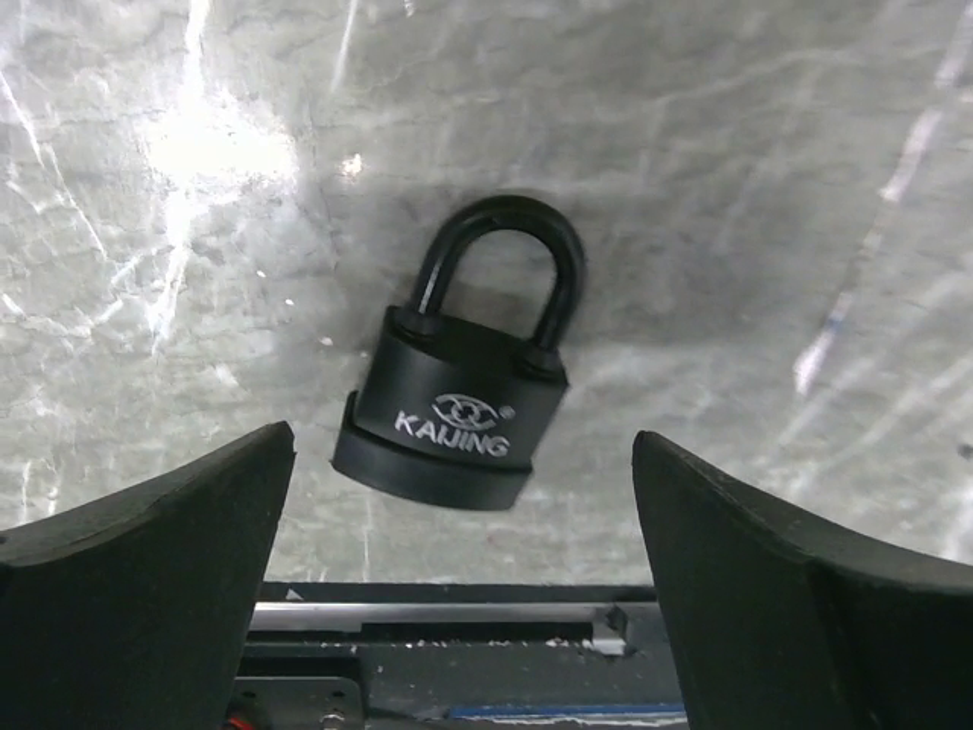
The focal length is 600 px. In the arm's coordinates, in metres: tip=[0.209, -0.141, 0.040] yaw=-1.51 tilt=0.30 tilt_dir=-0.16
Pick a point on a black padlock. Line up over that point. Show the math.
Black padlock: pixel (464, 380)
Spot straight below the gripper: (460, 416)
Gap right in the picture ≈ 0.002 m
Gap up in the picture ≈ 0.010 m
Picture right, in the arm's axes = (cos(yaw), sin(yaw)) = (cos(-1.51), sin(-1.51)) = (0.061, -0.998)
Picture up, in the arm's axes = (-sin(yaw), cos(yaw)) = (0.998, 0.061)
Move = gap right × picture right + gap up × picture up = 0.002 × (0.061, -0.998) + 0.010 × (0.998, 0.061) = (0.010, -0.001) m
Goal = tip + move = (0.209, -0.141) + (0.010, -0.001) = (0.219, -0.142) m
Distance to move = √(0.010² + (-0.001)²) = 0.010 m
Already lined up (within 0.02 m)? 0.010 < 0.02, so yes
